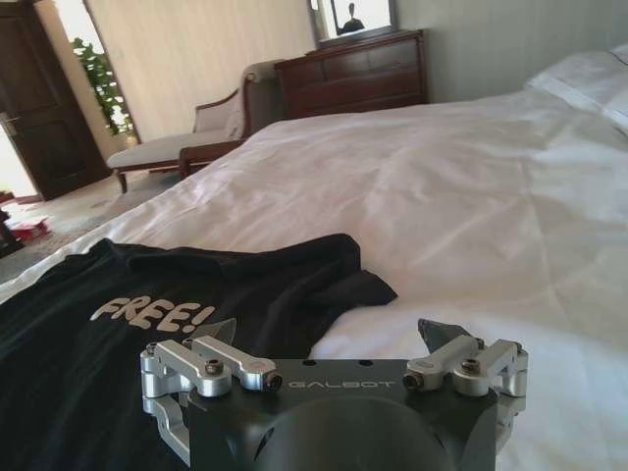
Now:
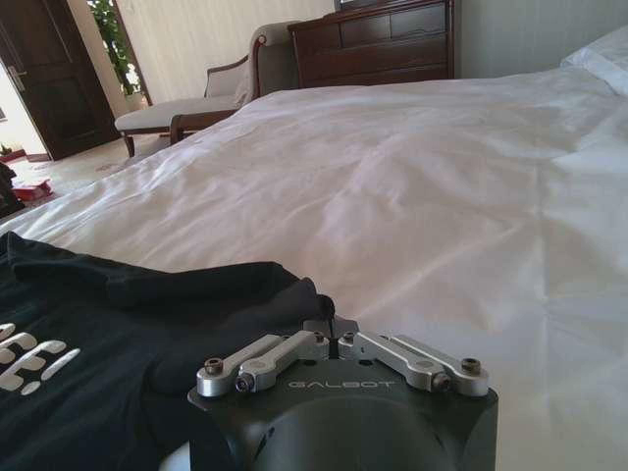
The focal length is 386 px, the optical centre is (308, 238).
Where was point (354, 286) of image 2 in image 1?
[406, 247]
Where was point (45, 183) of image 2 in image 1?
[42, 223]
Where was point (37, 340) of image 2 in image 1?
[174, 304]
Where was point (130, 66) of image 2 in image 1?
[115, 107]
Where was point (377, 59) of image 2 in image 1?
[358, 90]
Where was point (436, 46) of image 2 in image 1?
[410, 77]
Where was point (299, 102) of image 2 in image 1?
[306, 129]
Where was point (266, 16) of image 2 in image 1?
[251, 56]
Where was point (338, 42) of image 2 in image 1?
[321, 77]
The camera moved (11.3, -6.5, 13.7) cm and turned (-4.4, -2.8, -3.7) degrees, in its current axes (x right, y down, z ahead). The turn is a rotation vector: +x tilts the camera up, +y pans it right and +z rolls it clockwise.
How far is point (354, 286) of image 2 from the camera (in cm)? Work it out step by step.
Same point in image 1: (406, 247)
Lens distortion: small
With the camera's turn undone = (406, 247) rotated by (4.4, 2.8, 3.7) degrees = (427, 224)
Disparity in x = 427 - 354 = 73 px
Pixels from centre = 427 - 308 = 119 px
Depth = (focal length * move right - pixels from centre * move ahead) / disparity = (386 * 11.3 - 119 * 13.7) / 73 = (4361.8 - 1630.3) / 73 = 2731.5 / 73 = 37.4 cm
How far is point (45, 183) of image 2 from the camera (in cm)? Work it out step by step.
Same point in image 1: (42, 223)
Lens distortion: small
With the camera's turn undone = (42, 223) rotated by (4.4, 2.8, 3.7) degrees = (69, 178)
Disparity in x = 69 - 45 = 24 px
Pixels from centre = 69 - 308 = -239 px
Depth = (focal length * move right - pixels from centre * move ahead) / disparity = (386 * 11.3 - (-239) * 13.7) / 24 = (4361.8 - (-3274.3)) / 24 = 7636.1 / 24 = 318.2 cm
